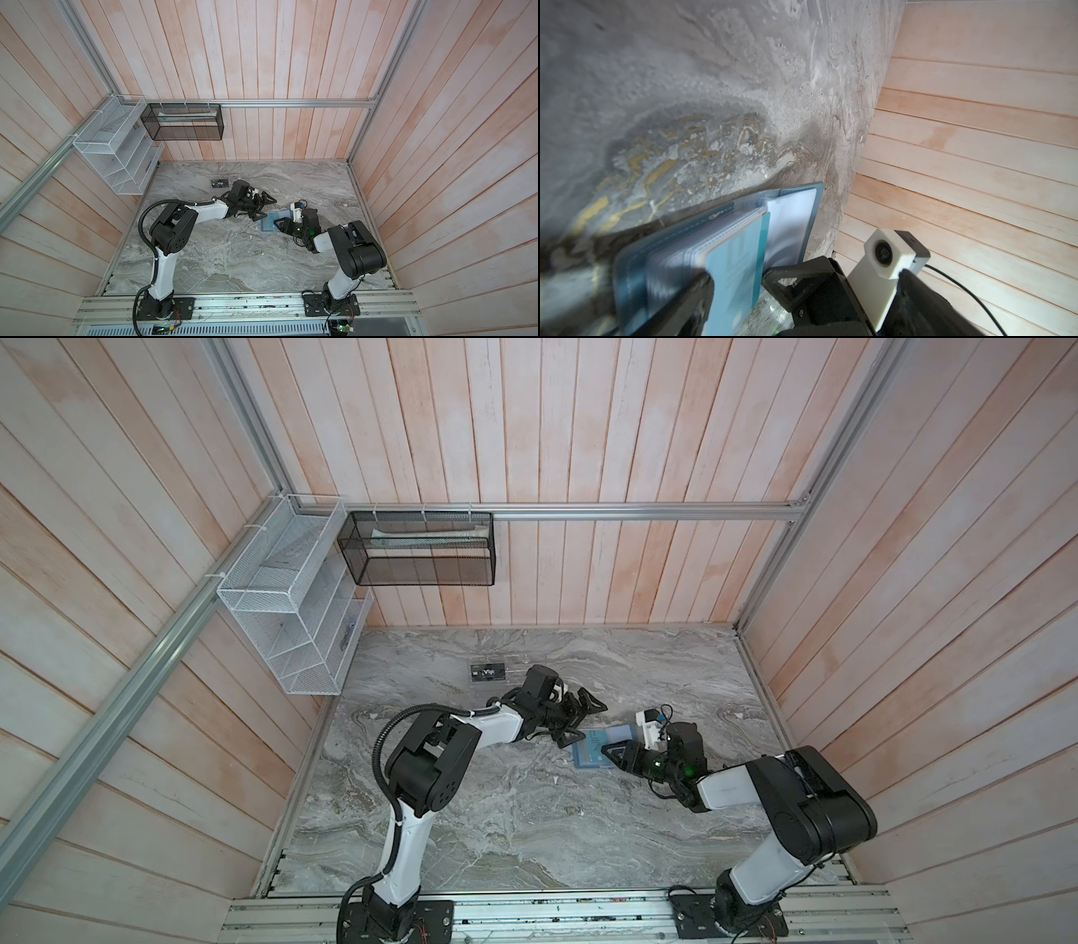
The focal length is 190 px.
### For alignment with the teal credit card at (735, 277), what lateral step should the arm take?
Left 43 mm

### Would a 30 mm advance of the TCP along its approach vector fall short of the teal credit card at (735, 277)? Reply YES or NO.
NO

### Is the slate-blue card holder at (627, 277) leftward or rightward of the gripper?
Left

